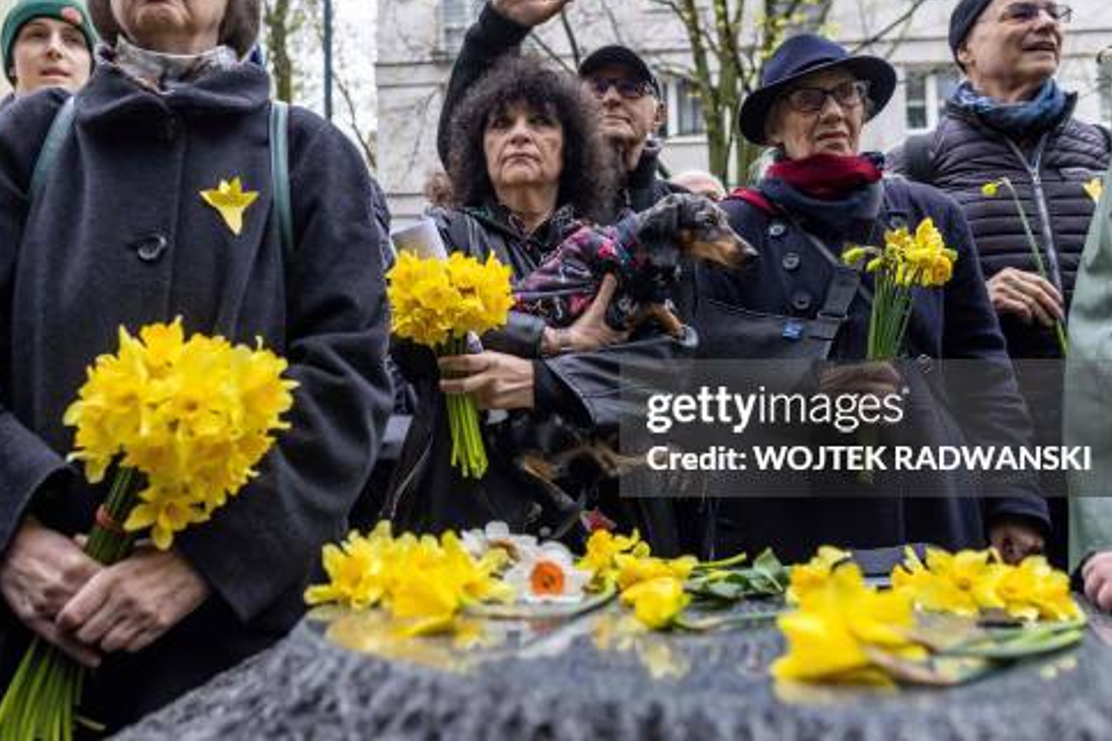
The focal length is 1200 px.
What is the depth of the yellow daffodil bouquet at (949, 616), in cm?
107.7
